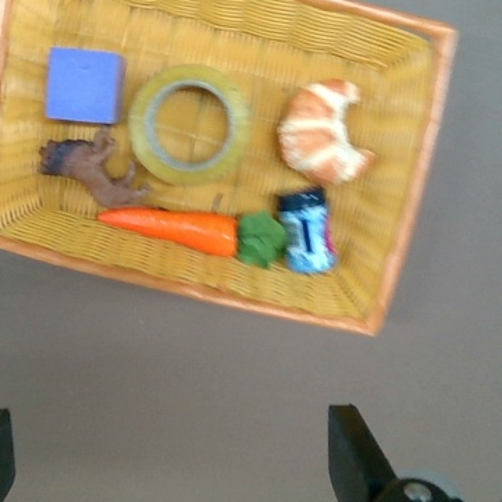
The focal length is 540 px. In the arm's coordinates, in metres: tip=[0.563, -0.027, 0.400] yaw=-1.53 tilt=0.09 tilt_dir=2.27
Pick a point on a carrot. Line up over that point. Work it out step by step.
Carrot: at (206, 231)
Where the gripper would land: (219, 214)
Offset right in the image ≈ -0.013 m
Offset up in the image ≈ -0.014 m
Image right, in the arm's axes = (cos(yaw), sin(yaw)) = (cos(-1.53), sin(-1.53)) = (0.041, -0.999)
Image up, in the arm's axes = (-sin(yaw), cos(yaw)) = (0.999, 0.041)
Move = offset right × image right + offset up × image up = -0.013 × (0.041, -0.999) + (-0.014) × (0.999, 0.041) = (-0.015, 0.012) m
New position = tip + move = (0.563, -0.027) + (-0.015, 0.012) = (0.548, -0.015) m
Distance to move = √((-0.015)² + 0.012²) = 0.019 m
Lined up before moving (within 0.02 m)? 0.019 < 0.02, so yes
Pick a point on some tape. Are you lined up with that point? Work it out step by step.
Tape: at (184, 77)
Where the gripper would land: (219, 214)
Offset right in the image ≈ -0.032 m
Offset up in the image ≈ 0.132 m
Image right, in the arm's axes = (cos(yaw), sin(yaw)) = (cos(-1.53), sin(-1.53)) = (0.041, -0.999)
Image up, in the arm's axes = (-sin(yaw), cos(yaw)) = (0.999, 0.041)
Move = offset right × image right + offset up × image up = -0.032 × (0.041, -0.999) + 0.132 × (0.999, 0.041) = (0.131, 0.037) m
New position = tip + move = (0.563, -0.027) + (0.131, 0.037) = (0.694, 0.010) m
Distance to move = √(0.131² + 0.037²) = 0.136 m
Lined up (within 0.02 m)? 0.136 ≥ 0.02, so no
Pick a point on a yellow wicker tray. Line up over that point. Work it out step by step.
Yellow wicker tray: at (163, 11)
Where the gripper would land: (219, 214)
Offset right in the image ≈ -0.052 m
Offset up in the image ≈ 0.196 m
Image right, in the arm's axes = (cos(yaw), sin(yaw)) = (cos(-1.53), sin(-1.53)) = (0.041, -0.999)
Image up, in the arm's axes = (-sin(yaw), cos(yaw)) = (0.999, 0.041)
Move = offset right × image right + offset up × image up = -0.052 × (0.041, -0.999) + 0.196 × (0.999, 0.041) = (0.194, 0.060) m
New position = tip + move = (0.563, -0.027) + (0.194, 0.060) = (0.757, 0.033) m
Distance to move = √(0.194² + 0.060²) = 0.203 m
Lined up before moving (within 0.02 m)? 0.203 ≥ 0.02, so no
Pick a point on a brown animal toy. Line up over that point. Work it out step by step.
Brown animal toy: at (79, 160)
Where the gripper would land: (219, 214)
Offset right in the image ≈ -0.136 m
Offset up in the image ≈ 0.056 m
Image right, in the arm's axes = (cos(yaw), sin(yaw)) = (cos(-1.53), sin(-1.53)) = (0.041, -0.999)
Image up, in the arm's axes = (-sin(yaw), cos(yaw)) = (0.999, 0.041)
Move = offset right × image right + offset up × image up = -0.136 × (0.041, -0.999) + 0.056 × (0.999, 0.041) = (0.050, 0.138) m
New position = tip + move = (0.563, -0.027) + (0.050, 0.138) = (0.613, 0.111) m
Distance to move = √(0.050² + 0.138²) = 0.147 m
Lined up before moving (within 0.02 m)? 0.147 ≥ 0.02, so no
